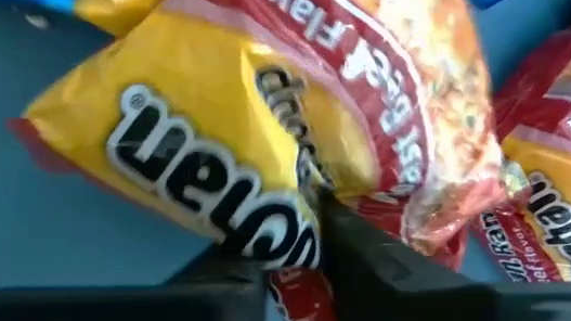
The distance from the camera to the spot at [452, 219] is 0.097 m.
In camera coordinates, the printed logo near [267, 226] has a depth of 0.073 m.
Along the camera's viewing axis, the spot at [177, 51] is 0.068 m out.
